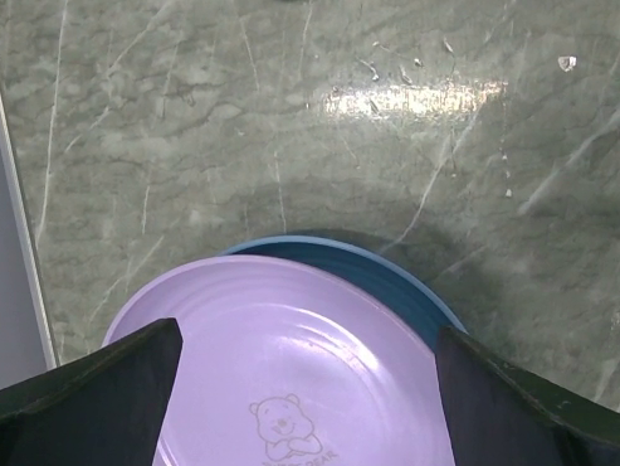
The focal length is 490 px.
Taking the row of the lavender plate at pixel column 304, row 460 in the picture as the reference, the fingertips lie above it.
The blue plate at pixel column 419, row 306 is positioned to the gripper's right.
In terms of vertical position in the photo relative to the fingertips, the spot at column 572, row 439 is further down.
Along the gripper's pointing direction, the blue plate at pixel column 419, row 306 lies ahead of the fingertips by 5.4cm.
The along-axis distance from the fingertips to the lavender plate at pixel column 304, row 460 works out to 0.9cm.
